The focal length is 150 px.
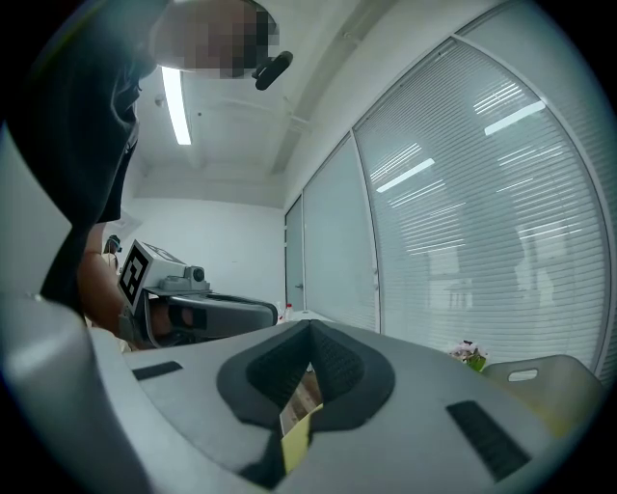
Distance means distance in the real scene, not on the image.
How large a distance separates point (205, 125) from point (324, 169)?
7.119 feet

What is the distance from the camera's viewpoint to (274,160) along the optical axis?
101.44 inches

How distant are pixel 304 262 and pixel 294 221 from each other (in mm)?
763

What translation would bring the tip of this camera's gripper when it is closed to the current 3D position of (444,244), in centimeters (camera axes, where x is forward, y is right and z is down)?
(38.8, 59.3, -6.6)

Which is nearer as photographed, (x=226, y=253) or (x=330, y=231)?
(x=330, y=231)

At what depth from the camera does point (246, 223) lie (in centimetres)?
254.7

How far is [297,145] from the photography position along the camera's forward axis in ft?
7.608

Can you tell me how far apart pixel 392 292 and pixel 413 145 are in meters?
0.822

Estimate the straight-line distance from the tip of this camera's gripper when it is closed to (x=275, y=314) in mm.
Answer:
39

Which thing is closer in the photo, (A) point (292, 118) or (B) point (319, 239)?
(B) point (319, 239)

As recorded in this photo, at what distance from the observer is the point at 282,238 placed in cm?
274.4

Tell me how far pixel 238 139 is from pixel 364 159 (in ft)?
7.840

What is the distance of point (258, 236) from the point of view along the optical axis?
2590mm

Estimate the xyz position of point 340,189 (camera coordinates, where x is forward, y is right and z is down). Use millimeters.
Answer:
(1199, 279, -501)

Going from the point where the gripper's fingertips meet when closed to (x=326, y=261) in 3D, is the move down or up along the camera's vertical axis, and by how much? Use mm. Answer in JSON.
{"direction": "down", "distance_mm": 83}

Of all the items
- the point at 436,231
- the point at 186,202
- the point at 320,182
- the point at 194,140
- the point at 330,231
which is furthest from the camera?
the point at 186,202

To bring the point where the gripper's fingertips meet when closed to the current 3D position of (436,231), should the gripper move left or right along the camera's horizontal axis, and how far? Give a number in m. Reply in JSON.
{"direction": "right", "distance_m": 0.578}

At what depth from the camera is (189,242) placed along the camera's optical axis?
83.95 inches

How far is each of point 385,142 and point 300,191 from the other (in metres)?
1.421

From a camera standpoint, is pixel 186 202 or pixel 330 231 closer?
pixel 330 231

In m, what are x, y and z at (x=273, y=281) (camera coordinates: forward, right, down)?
(2.549, -0.631, 0.606)

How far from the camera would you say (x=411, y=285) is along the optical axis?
63.3cm

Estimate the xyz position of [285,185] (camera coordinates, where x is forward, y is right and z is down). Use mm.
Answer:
(2796, -456, -1245)

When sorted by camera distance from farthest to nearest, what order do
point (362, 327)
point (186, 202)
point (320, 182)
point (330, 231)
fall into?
point (186, 202), point (320, 182), point (330, 231), point (362, 327)

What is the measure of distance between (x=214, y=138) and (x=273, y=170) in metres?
1.332

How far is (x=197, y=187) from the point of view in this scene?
2.300 meters

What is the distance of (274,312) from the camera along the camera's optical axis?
0.442 ft
